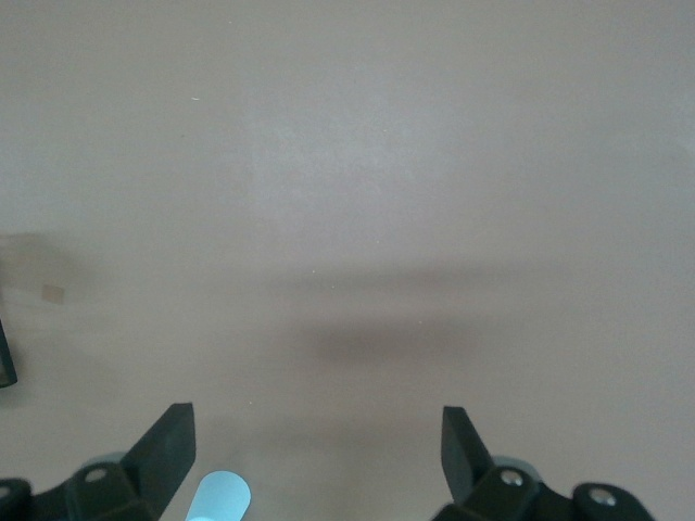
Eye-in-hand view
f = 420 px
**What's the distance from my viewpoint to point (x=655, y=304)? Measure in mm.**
545 millimeters

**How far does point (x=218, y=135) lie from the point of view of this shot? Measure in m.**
0.529 meters

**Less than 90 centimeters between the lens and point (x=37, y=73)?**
yes

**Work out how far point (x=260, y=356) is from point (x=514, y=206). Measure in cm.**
38.6 centimeters

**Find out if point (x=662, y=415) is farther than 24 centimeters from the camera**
yes

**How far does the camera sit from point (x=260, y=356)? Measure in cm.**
56.7 centimeters

